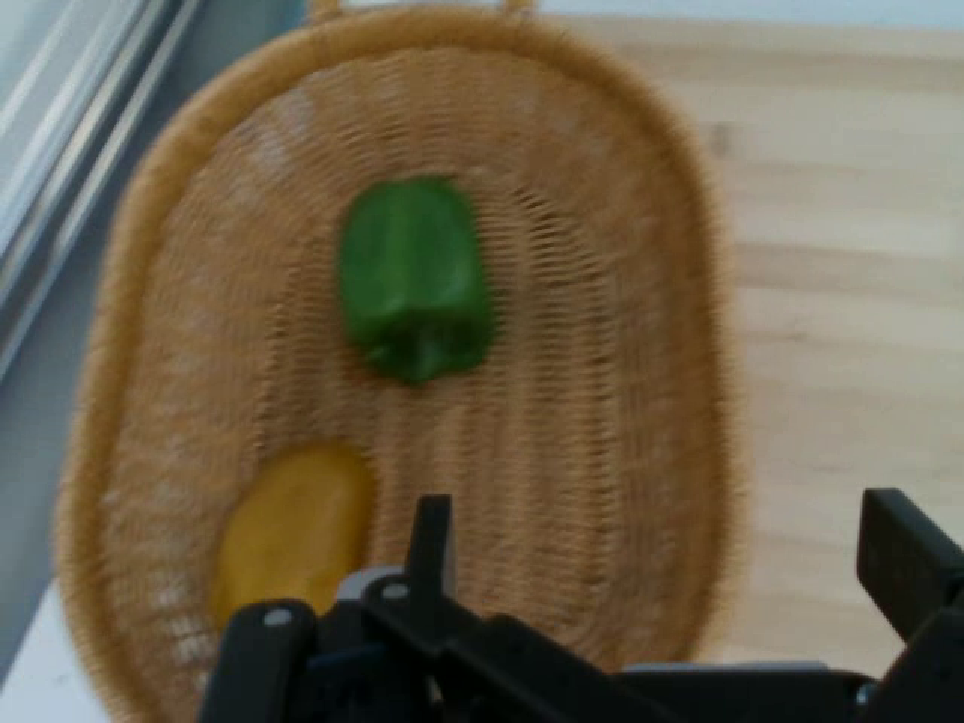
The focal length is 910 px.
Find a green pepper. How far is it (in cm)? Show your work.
Pixel: (416, 300)
Opposite edges: (392, 183), (431, 377)
Size in pixels = sqrt((431 - 392)**2 + (377 - 183)**2) = 198 px
Actual size ~ 8.6 cm
Distance = focal length * actual size / size in pixels = 910 * 8.6 / 198 = 39.5 cm
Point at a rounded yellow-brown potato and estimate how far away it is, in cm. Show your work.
Pixel: (292, 541)
Opposite edges: (228, 526), (363, 549)
Size in pixels = sqrt((363 - 228)**2 + (549 - 526)**2) = 137 px
Actual size ~ 5.3 cm
Distance = focal length * actual size / size in pixels = 910 * 5.3 / 137 = 35.2 cm
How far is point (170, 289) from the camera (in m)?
0.416
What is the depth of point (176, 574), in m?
0.384
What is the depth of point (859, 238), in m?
0.444
